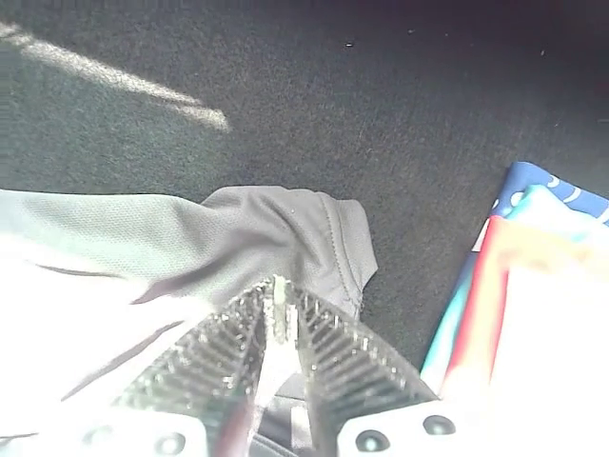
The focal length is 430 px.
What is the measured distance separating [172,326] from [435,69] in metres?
0.22

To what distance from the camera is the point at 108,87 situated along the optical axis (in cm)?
25.0

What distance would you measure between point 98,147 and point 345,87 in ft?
0.49

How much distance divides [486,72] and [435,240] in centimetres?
11.0

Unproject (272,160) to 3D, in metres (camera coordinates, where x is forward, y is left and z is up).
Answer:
(0.259, 0.016, 0.038)

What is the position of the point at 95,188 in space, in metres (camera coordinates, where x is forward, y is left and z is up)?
(0.250, 0.118, 0.020)

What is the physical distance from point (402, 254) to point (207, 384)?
0.646 feet

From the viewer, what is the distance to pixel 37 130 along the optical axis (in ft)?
0.81

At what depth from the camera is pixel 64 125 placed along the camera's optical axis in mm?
248

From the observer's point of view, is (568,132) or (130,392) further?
(568,132)

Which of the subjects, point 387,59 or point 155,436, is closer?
point 155,436

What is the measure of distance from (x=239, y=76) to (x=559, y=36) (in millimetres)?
207

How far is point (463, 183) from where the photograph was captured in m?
0.27

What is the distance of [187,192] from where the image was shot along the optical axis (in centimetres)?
25.5

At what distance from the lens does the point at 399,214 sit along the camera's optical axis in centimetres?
26.7

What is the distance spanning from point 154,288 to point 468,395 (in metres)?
0.18

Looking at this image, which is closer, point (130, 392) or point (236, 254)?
point (130, 392)

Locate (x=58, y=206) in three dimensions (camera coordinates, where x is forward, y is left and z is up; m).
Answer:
(0.247, 0.137, 0.010)

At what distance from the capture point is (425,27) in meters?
0.27

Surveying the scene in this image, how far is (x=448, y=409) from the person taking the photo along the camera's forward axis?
8.0cm

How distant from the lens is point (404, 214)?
0.27 metres
